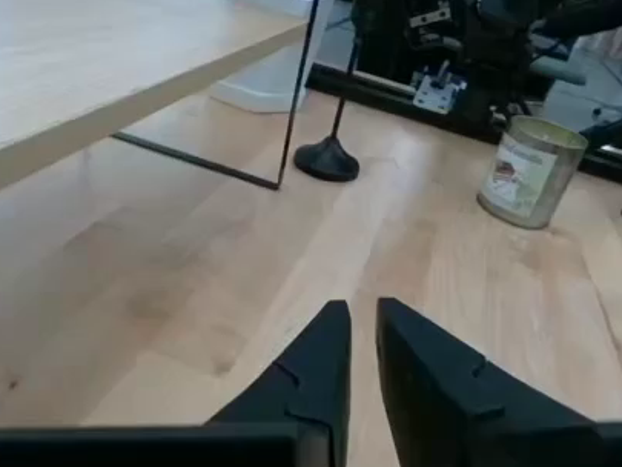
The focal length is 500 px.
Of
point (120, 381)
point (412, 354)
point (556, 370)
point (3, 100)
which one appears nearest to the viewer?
point (412, 354)

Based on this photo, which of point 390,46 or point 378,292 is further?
point 390,46

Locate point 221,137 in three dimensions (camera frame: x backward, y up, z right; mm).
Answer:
(-519, 100, -93)

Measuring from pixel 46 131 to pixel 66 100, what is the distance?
0.02 metres

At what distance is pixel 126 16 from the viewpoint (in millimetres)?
270

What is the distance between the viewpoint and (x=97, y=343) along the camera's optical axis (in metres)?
0.27

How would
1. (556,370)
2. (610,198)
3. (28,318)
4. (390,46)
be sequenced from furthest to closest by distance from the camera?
1. (390,46)
2. (610,198)
3. (556,370)
4. (28,318)

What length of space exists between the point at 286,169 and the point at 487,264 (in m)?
0.21

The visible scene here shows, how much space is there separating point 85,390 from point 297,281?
0.15 metres

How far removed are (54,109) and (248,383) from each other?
0.549ft

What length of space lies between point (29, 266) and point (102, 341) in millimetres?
80

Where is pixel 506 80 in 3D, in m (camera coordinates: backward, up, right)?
(-0.666, 0.206, 0.263)

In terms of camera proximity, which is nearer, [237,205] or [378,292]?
[378,292]

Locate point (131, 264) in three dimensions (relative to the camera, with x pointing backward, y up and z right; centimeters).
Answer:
(-32.4, -2.0, -11.7)

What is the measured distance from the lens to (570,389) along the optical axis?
30.9 centimetres

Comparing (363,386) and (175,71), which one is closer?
(175,71)

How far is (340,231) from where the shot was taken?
412 mm

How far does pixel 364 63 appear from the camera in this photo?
1062mm

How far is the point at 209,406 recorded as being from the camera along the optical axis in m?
0.25

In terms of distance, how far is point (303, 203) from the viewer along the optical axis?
1.435 feet

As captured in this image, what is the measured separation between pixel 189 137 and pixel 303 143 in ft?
0.41

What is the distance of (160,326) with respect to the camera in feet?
0.93

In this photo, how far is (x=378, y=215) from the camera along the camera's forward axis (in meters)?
0.45
